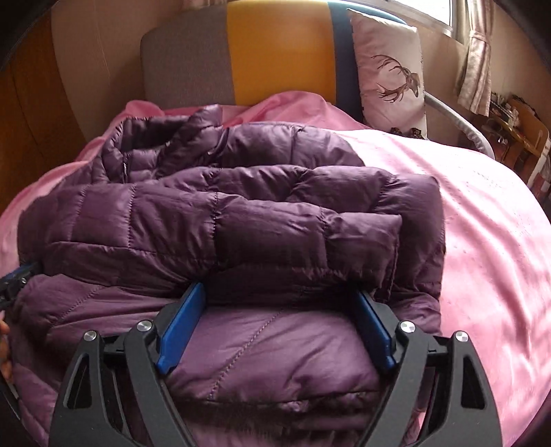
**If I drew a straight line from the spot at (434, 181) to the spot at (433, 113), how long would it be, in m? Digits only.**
0.939

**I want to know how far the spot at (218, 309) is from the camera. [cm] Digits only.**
9.6

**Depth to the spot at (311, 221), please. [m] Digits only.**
0.093

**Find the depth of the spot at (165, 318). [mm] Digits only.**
71

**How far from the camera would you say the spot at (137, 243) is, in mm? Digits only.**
91

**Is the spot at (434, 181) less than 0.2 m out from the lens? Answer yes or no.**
Yes

